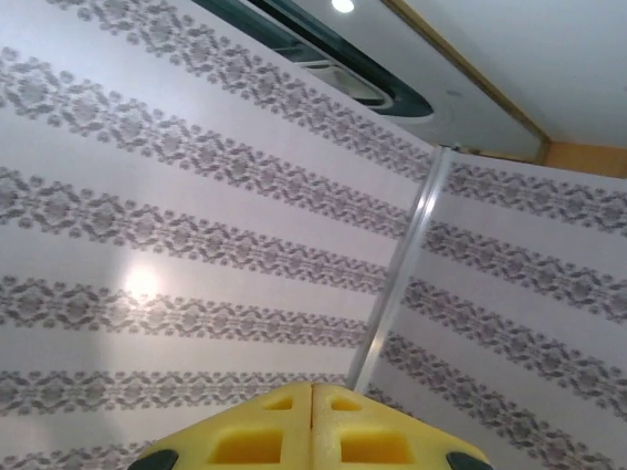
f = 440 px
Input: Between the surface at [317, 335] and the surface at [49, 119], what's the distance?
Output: approx 62.6 centimeters
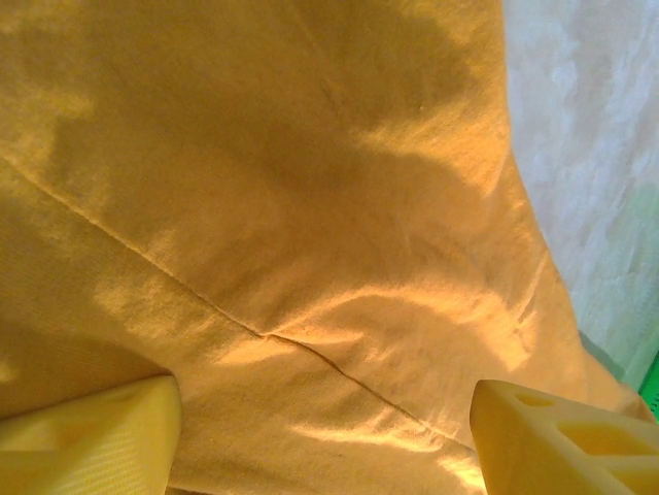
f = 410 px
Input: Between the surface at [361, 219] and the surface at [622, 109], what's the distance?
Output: approx 18.6 centimeters
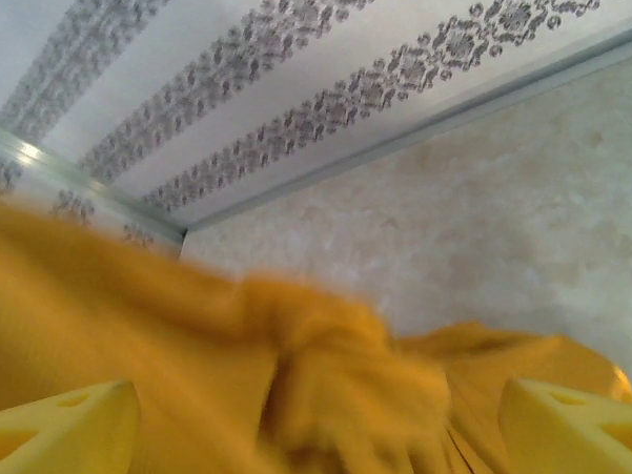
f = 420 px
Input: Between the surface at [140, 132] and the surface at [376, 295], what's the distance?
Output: approx 47.4 centimeters
